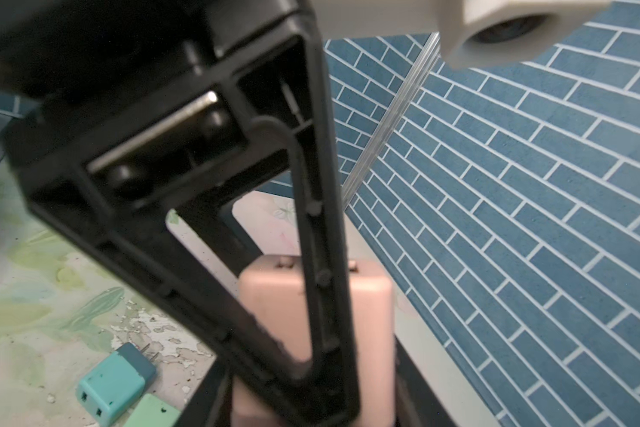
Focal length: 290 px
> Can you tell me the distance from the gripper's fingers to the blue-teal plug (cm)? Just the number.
25.3
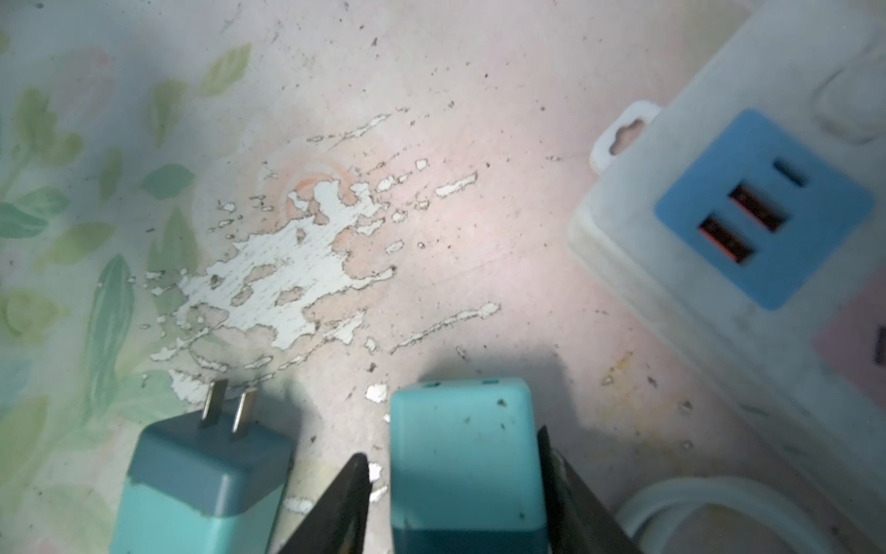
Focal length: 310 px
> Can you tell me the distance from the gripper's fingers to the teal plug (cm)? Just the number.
7.2
